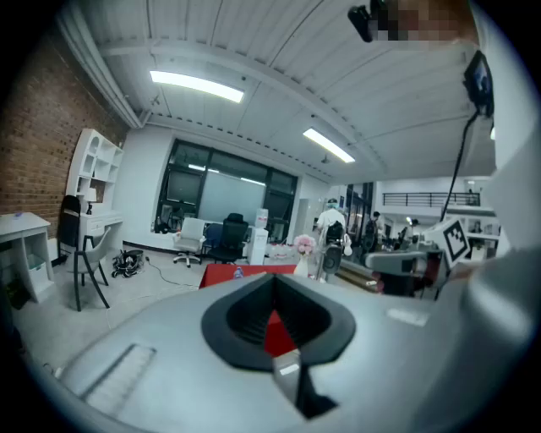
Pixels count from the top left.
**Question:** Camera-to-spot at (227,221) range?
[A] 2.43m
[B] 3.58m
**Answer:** A

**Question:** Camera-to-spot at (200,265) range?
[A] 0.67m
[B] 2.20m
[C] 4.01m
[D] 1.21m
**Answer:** B

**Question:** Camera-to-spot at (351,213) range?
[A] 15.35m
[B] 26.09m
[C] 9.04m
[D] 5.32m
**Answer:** D

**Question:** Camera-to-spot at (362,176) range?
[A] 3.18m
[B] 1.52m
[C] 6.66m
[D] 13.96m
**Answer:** A

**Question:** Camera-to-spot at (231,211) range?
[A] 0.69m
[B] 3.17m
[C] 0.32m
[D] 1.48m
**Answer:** B

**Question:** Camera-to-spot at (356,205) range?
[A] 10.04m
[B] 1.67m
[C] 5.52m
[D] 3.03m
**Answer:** C

